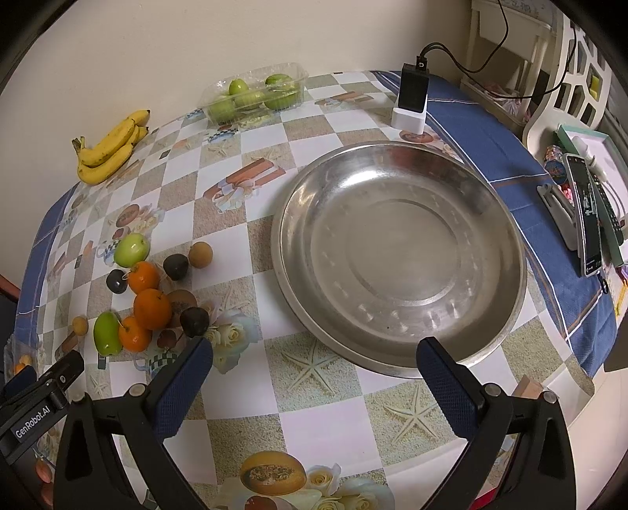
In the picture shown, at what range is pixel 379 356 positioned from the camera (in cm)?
15.1

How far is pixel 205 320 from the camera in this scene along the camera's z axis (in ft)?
0.611

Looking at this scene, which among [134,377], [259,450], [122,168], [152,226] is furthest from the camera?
[122,168]

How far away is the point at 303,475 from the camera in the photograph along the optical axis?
129mm

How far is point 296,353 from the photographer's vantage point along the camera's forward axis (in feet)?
0.590

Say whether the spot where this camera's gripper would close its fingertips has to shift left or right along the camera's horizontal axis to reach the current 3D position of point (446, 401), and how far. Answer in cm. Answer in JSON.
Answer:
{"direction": "right", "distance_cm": 4.9}

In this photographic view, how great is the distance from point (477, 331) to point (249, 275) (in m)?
0.202

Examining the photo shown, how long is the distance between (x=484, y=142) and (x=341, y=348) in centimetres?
37.5

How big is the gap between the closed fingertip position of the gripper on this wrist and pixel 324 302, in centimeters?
6.0

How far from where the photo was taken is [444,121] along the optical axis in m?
0.293

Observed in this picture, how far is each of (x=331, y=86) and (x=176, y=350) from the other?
48.9 cm

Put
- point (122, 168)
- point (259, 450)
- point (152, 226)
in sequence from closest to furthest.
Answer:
point (259, 450) → point (152, 226) → point (122, 168)

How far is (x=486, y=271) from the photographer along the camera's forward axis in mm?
185

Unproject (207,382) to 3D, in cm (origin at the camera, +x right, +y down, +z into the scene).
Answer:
(-9.0, 9.5, 17.4)

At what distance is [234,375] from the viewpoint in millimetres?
176

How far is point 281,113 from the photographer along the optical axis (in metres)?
0.328

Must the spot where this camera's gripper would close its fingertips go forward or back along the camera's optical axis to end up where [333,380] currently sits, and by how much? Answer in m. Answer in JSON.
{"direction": "forward", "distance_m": 0.038}

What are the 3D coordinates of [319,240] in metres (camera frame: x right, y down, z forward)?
(0.006, -0.026, 0.217)

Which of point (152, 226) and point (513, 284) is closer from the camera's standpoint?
point (513, 284)

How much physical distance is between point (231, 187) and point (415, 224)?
0.686 ft

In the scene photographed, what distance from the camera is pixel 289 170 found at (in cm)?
26.3

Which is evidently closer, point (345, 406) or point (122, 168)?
point (345, 406)

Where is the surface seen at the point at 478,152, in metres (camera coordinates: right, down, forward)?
(0.239, -0.170, 0.257)

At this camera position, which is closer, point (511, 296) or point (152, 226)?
point (511, 296)

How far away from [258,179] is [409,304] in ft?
0.690

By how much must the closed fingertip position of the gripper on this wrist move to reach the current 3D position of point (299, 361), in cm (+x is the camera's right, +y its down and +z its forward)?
(-1.1, 3.4, 4.7)

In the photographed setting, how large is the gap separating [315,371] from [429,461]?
0.393 ft
